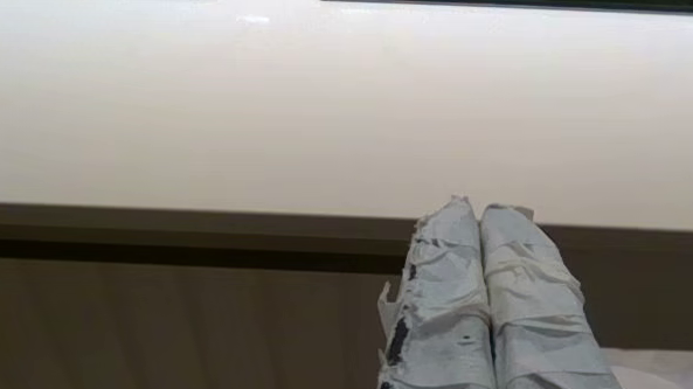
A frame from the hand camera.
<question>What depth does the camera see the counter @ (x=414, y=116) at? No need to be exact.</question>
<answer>Around 467mm</answer>
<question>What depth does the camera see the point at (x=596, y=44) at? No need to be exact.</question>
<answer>Around 542mm</answer>
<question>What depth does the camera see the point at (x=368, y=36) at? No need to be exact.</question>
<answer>Around 558mm</answer>
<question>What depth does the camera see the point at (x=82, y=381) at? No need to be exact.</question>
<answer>Around 482mm</answer>
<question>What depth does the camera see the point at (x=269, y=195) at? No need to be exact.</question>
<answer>Around 402mm</answer>
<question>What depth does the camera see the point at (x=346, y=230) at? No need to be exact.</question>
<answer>Around 389mm</answer>
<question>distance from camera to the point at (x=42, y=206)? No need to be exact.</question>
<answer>Around 403mm</answer>
